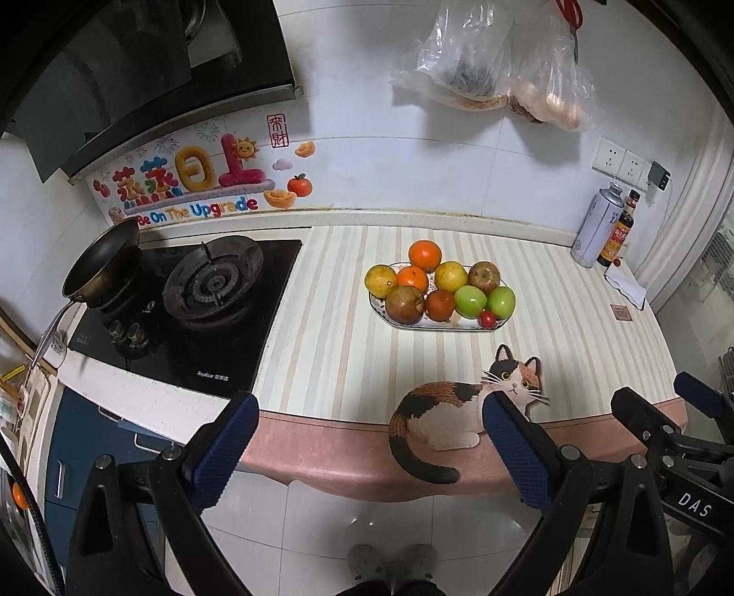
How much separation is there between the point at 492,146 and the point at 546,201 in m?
0.21

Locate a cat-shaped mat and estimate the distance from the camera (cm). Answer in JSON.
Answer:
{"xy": [440, 415], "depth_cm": 39.6}

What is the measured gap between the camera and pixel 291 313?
518 mm

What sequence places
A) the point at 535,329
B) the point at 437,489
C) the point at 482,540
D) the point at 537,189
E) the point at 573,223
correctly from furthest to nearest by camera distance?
the point at 482,540 → the point at 573,223 → the point at 537,189 → the point at 535,329 → the point at 437,489

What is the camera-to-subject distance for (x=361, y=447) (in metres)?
0.37

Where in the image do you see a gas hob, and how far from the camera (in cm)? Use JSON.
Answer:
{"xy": [202, 294], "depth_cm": 52.6}

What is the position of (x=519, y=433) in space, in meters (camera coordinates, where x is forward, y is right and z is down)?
(0.079, 0.051, 0.041)

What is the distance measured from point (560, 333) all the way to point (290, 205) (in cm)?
68.6

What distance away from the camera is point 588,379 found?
16.01 inches

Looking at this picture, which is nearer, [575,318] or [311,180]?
[575,318]

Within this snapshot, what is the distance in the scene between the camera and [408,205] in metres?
0.63

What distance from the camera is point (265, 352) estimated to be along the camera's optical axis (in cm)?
46.8

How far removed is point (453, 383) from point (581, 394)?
0.26 meters

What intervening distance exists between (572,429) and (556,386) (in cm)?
8.7

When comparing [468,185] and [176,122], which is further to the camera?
[468,185]

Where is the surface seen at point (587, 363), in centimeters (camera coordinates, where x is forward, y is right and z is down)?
(42.7, 43.4, 10.2)

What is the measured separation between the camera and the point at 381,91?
1.357ft

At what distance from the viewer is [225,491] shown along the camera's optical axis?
3.009ft

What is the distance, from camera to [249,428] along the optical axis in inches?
3.98

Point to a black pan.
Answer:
[101,257]

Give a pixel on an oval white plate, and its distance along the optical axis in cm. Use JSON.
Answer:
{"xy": [458, 324], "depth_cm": 48.0}

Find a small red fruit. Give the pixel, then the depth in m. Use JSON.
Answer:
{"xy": [487, 319], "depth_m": 0.445}
